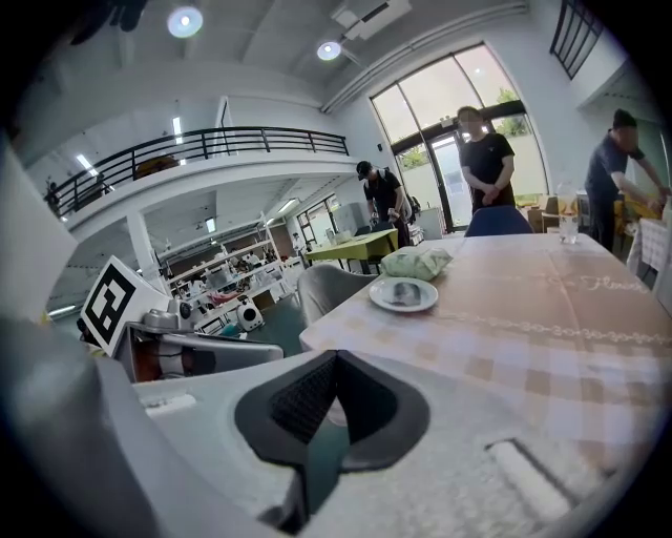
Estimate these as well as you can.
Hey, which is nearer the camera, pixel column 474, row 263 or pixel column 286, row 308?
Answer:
pixel column 474, row 263
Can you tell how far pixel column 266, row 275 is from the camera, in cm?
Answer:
approximately 279 cm
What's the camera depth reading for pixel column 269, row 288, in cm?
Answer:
approximately 273 cm
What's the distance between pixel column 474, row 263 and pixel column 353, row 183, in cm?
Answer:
approximately 477 cm
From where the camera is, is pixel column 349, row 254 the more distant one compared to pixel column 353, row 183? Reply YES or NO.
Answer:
NO
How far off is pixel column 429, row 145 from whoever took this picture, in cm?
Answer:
approximately 283 cm
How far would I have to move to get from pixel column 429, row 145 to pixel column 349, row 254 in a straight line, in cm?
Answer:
approximately 368 cm
